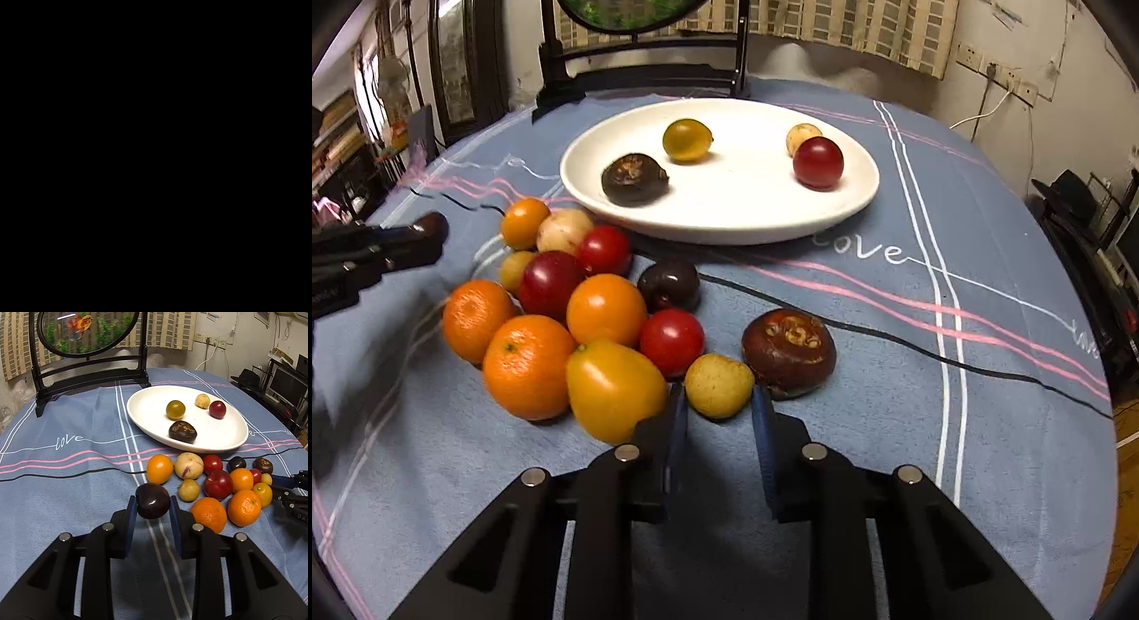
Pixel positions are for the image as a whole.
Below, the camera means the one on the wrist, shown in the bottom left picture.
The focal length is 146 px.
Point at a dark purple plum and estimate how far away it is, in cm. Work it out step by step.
Pixel: (152, 504)
Endpoints: (136, 502), (169, 498)
Span in pixels = sqrt((169 - 136)**2 + (502 - 498)**2) = 33 px
Actual span ~ 2.6 cm
Distance from the camera = focal length * actual span / span in pixels = 146 * 2.6 / 33 = 11.5 cm
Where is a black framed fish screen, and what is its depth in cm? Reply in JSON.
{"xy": [88, 347], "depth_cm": 29.3}
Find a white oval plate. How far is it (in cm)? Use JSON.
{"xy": [147, 406], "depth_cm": 31.0}
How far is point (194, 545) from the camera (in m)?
0.067
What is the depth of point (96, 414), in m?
0.287
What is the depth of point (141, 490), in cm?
11.5
